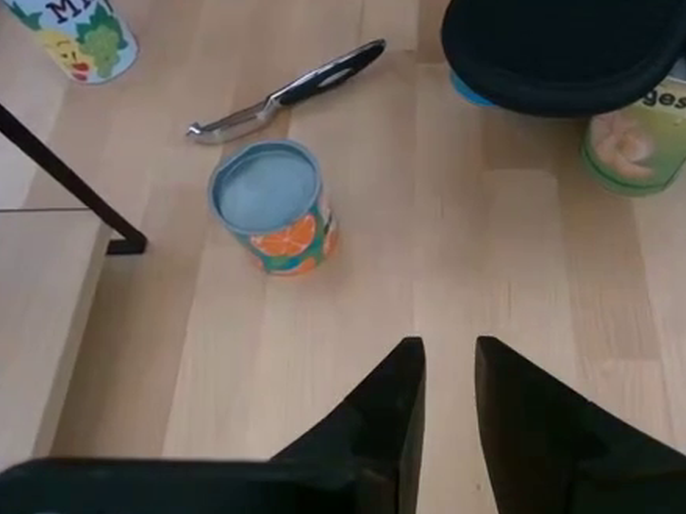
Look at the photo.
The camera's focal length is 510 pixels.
Please report the distance between the lens and the green-labelled can at (643, 138). Tell me briefly.
Answer:
The depth is 28.6 centimetres.
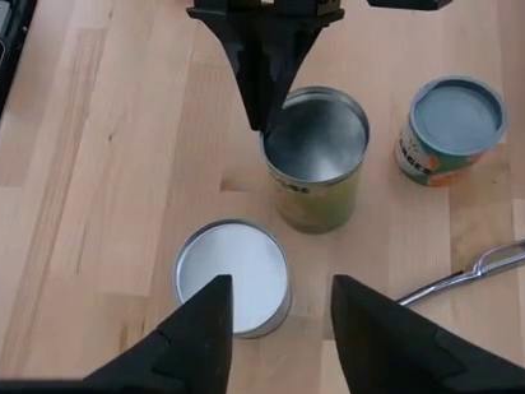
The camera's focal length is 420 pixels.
Please report the distance between the lens and the blue-topped can at (454, 129). Tell me briefly.
Answer:
The depth is 29.6 centimetres.
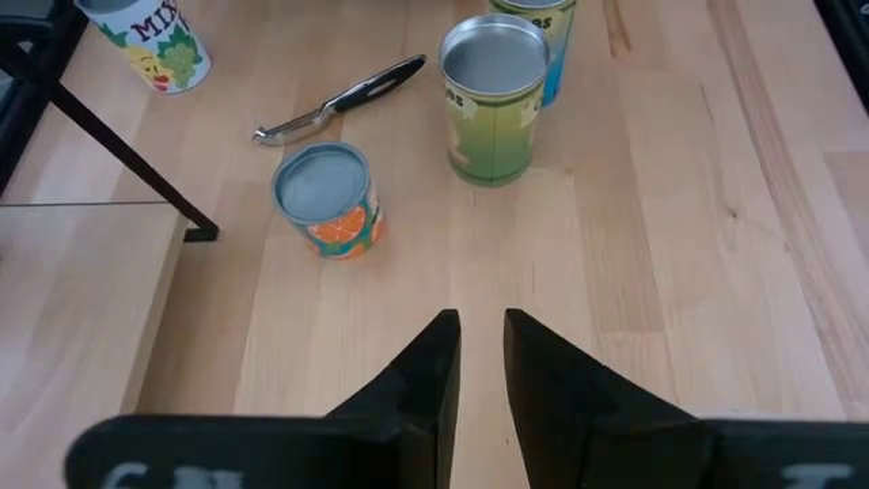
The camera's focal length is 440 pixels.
Please report the distance between the lens and the silvery-topped can at (143, 26). Tell me briefly.
Answer:
The depth is 34.6 centimetres.
